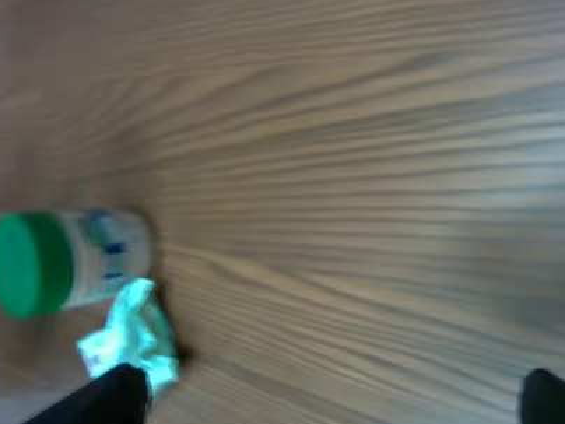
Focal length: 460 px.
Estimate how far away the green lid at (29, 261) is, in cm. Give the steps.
Real size ≈ 6.3 cm
Edge pixels: (22, 213), (37, 316)
Size in the image = √((37 − 22)² + (316 − 213)²) = 104 px
Distance from the camera = focal length × real size / size in the image = 460 × 6.3 / 104 = 27.9 cm
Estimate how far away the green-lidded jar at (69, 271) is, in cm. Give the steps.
Real size ≈ 6.1 cm
Edge pixels: (67, 211), (71, 306)
Size in the image = √((71 − 67)² + (306 − 211)²) = 95 px
Distance from the camera = focal length × real size / size in the image = 460 × 6.1 / 95 = 29.5 cm
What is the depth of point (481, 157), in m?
0.209
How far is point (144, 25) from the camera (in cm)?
32.8
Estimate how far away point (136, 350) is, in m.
0.306
